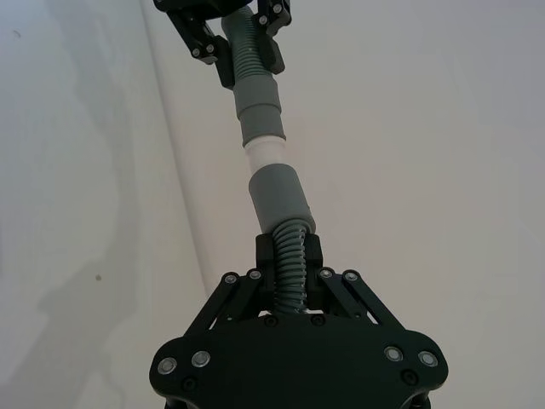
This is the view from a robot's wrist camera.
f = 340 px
**Question:** how about the point at x=261, y=332, is it farther than 22 cm from the camera
1) No
2) Yes
**Answer:** 1

**Question:** whats closer to the camera the point at x=119, y=338 or the point at x=308, y=335
1) the point at x=308, y=335
2) the point at x=119, y=338
**Answer:** 1

**Question:** What's the distance to the point at x=500, y=110 from the camera position?
1) 87.8 cm
2) 45.6 cm
**Answer:** 2

**Question:** If I'm looking through this camera, how far away is the point at x=65, y=339?
1) 26.2 cm
2) 13.2 cm
**Answer:** 1

**Question:** Quick one: depth of the point at x=61, y=56?
1) 35.5 cm
2) 17.7 cm
**Answer:** 1

**Question:** Give me the range from the camera to the point at x=457, y=290.
1) 9.0 cm
2) 19.2 cm
3) 41.1 cm
4) 4.2 cm
**Answer:** 3

